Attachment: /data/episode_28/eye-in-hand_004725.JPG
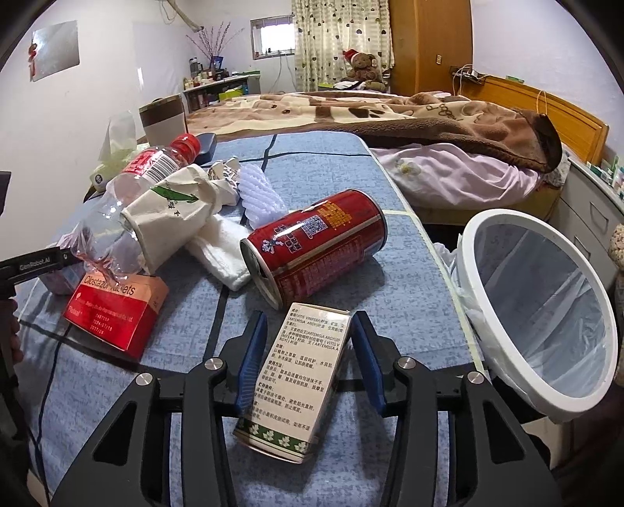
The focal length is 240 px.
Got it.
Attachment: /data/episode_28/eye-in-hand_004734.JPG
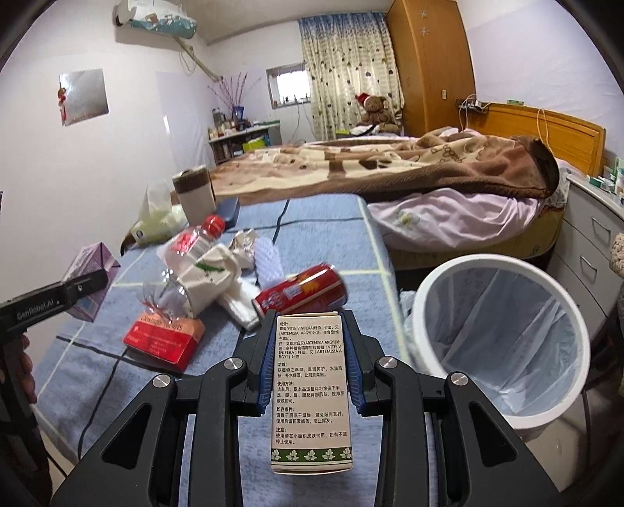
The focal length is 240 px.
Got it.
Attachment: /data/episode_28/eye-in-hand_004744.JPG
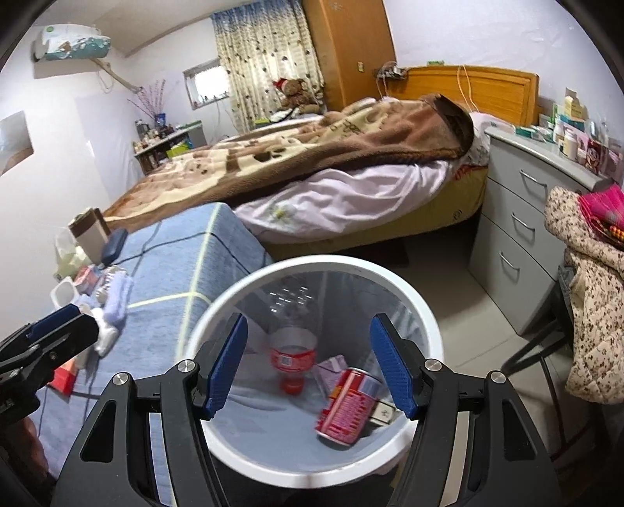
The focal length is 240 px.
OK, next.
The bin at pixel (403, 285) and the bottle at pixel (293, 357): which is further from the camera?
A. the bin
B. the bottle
B
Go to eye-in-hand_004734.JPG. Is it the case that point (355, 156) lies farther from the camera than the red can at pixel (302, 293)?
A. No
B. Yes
B
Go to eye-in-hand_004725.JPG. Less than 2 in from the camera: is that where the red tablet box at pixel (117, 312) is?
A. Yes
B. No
B
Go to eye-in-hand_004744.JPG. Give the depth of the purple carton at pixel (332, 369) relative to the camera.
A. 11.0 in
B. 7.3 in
A
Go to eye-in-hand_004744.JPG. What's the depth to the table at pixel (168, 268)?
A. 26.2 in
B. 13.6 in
B
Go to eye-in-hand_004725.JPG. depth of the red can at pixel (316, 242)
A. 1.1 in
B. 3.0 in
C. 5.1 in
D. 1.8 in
C
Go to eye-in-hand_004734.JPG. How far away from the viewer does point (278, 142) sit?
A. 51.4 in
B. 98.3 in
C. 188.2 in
B
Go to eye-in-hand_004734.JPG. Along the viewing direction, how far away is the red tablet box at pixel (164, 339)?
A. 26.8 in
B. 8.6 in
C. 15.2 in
B
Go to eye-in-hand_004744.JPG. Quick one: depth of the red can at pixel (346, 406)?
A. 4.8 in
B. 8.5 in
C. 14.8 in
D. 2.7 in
B
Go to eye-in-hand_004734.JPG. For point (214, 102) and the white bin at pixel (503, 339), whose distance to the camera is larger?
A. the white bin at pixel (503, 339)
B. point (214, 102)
B
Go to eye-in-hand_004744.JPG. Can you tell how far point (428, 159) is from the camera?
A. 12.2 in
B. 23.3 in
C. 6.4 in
B
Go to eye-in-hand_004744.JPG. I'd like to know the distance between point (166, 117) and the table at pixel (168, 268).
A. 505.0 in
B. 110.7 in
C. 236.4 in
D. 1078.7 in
B
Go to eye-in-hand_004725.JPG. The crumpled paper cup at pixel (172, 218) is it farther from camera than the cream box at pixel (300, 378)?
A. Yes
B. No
A
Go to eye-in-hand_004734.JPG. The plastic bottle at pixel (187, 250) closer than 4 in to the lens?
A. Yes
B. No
B
